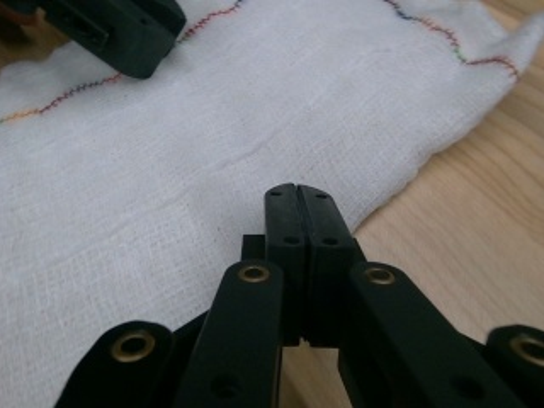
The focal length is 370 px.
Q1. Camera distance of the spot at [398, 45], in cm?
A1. 15.3 cm

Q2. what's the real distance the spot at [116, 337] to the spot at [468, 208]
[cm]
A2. 11.0 cm

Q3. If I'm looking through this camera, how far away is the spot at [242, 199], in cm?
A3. 11.3 cm

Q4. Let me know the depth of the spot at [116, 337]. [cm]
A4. 5.5 cm

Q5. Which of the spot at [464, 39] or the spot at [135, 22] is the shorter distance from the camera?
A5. the spot at [135, 22]

